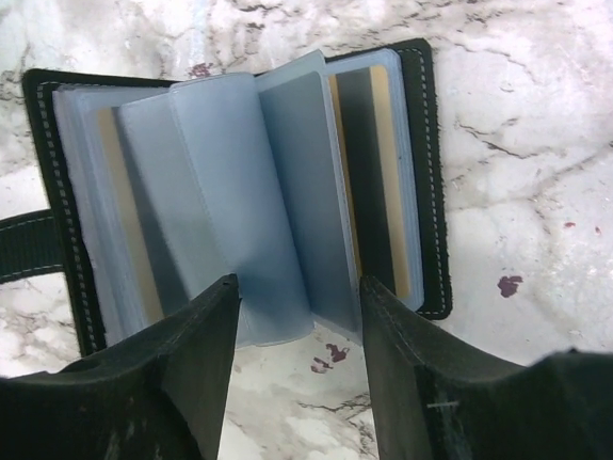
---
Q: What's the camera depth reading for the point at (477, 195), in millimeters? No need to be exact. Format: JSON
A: {"answer_mm": 153}
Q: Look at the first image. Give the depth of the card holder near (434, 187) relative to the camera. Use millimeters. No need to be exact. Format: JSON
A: {"answer_mm": 153}
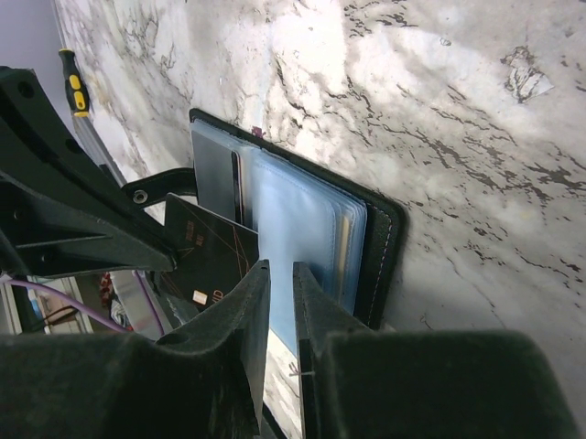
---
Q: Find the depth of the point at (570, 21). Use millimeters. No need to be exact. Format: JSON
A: {"answer_mm": 68}
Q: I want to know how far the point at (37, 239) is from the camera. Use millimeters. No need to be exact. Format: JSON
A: {"answer_mm": 187}
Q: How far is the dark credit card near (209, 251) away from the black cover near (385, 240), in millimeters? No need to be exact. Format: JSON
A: {"answer_mm": 109}
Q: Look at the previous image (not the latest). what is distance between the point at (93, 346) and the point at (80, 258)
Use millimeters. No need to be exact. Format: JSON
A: {"answer_mm": 28}
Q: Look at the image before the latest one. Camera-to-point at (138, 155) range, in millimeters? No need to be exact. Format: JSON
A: {"answer_mm": 134}
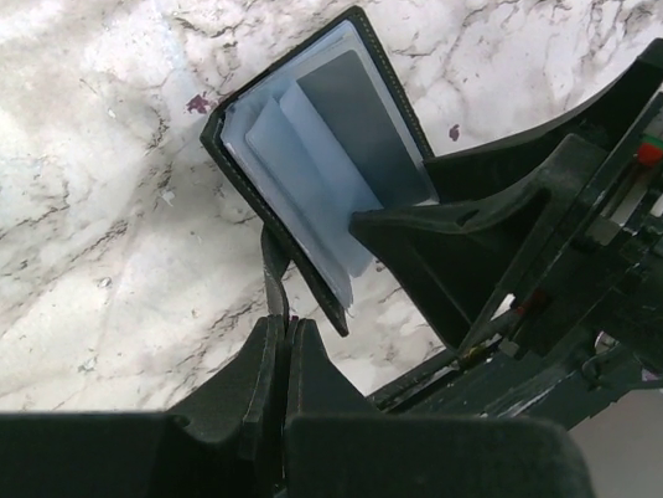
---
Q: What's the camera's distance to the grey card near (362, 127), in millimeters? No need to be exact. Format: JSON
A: {"answer_mm": 237}
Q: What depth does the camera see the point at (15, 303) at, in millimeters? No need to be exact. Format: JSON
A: {"answer_mm": 219}
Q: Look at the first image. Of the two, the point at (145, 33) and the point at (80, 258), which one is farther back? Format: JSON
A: {"answer": "point at (145, 33)"}
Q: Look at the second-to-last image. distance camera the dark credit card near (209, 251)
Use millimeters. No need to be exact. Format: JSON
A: {"answer_mm": 195}
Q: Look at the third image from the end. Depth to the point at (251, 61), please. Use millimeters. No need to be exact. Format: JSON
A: {"answer_mm": 170}
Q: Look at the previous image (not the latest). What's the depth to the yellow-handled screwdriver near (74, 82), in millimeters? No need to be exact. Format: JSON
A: {"answer_mm": 464}
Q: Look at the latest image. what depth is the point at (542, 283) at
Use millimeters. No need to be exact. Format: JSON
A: {"answer_mm": 162}
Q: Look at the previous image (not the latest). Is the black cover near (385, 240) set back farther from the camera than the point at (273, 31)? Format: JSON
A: {"answer": false}
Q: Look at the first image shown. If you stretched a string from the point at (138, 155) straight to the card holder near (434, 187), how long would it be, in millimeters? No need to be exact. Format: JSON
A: {"answer_mm": 103}
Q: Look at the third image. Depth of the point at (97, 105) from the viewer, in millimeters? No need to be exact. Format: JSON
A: {"answer_mm": 213}
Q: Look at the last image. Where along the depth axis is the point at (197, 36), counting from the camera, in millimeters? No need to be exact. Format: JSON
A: {"answer_mm": 224}
